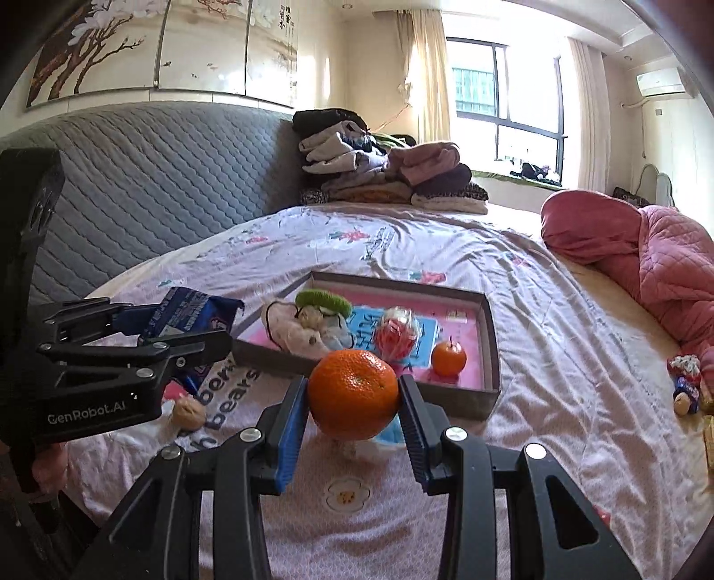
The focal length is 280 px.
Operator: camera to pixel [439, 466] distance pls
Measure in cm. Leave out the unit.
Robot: 6.5
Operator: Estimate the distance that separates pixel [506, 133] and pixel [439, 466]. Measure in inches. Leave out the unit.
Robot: 149.9
